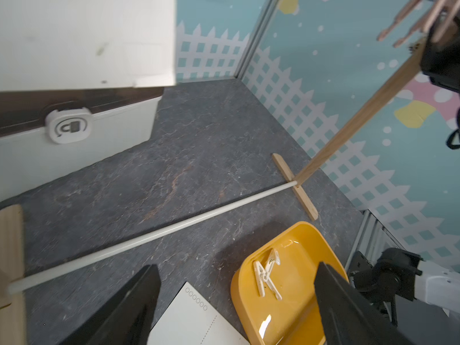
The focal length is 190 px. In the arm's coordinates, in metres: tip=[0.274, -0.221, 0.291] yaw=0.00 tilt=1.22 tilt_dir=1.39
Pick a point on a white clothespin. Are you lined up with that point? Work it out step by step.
White clothespin: at (262, 272)
Going straight down, the gripper lands at: (157, 322)
Gap right in the image ≈ 0.179 m
Gap up in the image ≈ 0.077 m
Image right, in the arm's axes = (cos(yaw), sin(yaw)) = (cos(0.00), sin(0.00)) = (1.000, 0.000)
Image up, in the arm's axes = (-sin(yaw), cos(yaw)) = (0.000, 1.000)
Move = gap right · image right + gap up · image up = 0.179 · (1.000, 0.000) + 0.077 · (0.000, 1.000) = (0.179, 0.077) m
Goal = tip + move = (0.274, -0.221) + (0.179, 0.077) = (0.453, -0.144) m
Length of the move = √(0.179² + 0.077²) = 0.195 m
Lined up (within 0.02 m)? 0.195 ≥ 0.02, so no
